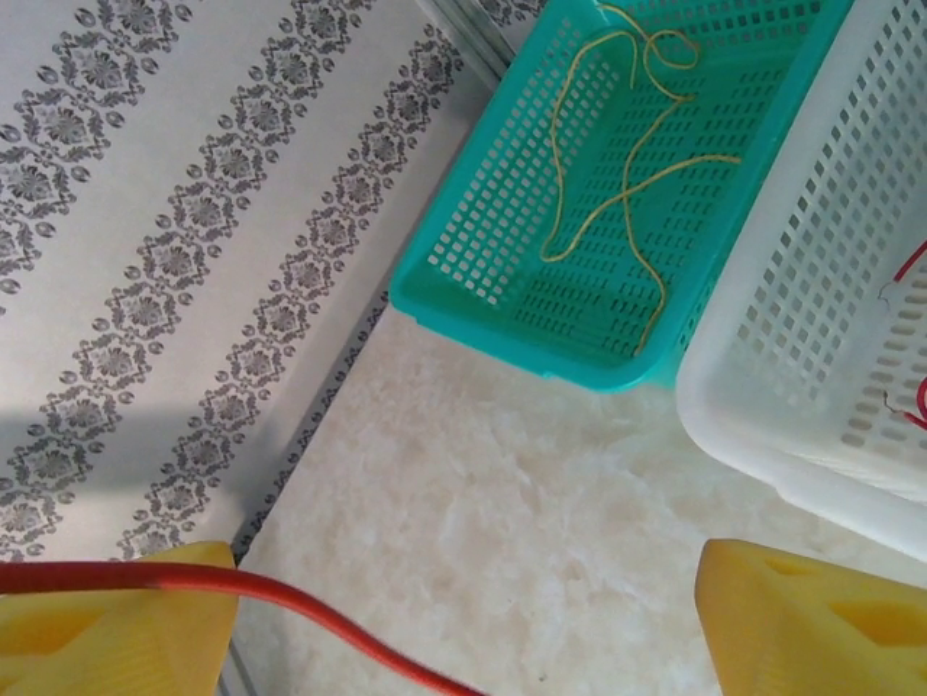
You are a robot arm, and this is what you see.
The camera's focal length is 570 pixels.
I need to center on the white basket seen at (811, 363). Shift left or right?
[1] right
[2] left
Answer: 1
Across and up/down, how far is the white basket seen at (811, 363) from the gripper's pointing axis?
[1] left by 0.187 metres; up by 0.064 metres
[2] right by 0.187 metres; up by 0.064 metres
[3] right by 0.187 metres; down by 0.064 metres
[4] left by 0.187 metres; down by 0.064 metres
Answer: 3
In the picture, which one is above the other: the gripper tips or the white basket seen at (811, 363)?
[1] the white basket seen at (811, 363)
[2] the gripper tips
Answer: 1
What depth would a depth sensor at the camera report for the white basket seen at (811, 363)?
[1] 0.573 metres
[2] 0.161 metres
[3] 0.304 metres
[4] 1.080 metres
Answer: 3
